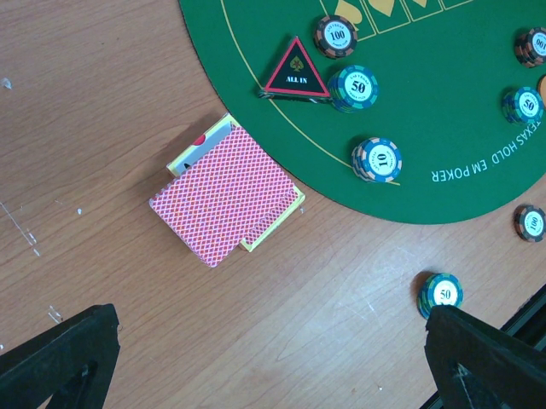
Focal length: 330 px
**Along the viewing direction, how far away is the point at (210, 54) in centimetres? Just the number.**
28.2

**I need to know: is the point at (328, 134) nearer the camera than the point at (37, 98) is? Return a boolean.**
False

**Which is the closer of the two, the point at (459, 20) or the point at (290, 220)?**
point at (290, 220)

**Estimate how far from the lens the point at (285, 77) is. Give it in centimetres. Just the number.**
28.7

